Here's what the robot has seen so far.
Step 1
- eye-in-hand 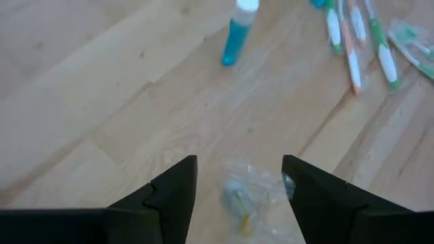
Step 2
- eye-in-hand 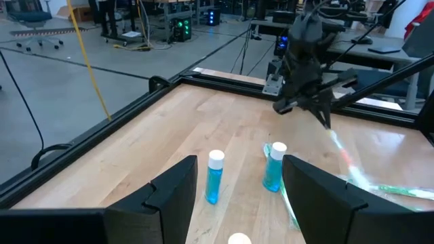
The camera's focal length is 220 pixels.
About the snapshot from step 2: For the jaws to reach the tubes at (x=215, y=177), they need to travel 1 inch to the left, 5 inches down and 7 inches forward.
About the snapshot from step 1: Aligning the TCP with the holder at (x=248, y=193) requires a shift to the right.
